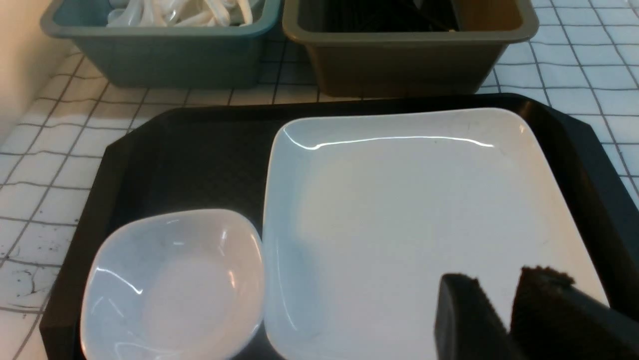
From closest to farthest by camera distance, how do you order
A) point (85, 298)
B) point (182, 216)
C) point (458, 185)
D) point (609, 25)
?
point (85, 298), point (182, 216), point (458, 185), point (609, 25)

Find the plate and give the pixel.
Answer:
(414, 224)

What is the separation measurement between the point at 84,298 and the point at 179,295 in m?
0.065

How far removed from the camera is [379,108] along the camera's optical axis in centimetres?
47.4

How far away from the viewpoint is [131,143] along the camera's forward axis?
16.72 inches

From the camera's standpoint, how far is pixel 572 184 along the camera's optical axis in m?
0.402

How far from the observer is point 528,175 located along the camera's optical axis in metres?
0.414

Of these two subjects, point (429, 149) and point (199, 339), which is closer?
point (199, 339)

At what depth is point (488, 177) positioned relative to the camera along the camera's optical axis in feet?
1.374

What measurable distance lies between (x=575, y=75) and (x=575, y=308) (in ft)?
1.677

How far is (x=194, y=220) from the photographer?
36.2 centimetres

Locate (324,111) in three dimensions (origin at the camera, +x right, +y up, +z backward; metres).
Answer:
(-0.004, 0.080, -0.474)

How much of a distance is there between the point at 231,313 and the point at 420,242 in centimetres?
16.1

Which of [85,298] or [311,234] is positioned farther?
[311,234]

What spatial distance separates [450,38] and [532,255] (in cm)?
20.0

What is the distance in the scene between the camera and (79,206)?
41.5 centimetres

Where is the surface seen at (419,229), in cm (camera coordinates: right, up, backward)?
(7.7, -3.5, -38.6)

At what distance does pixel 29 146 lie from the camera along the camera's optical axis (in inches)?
18.18
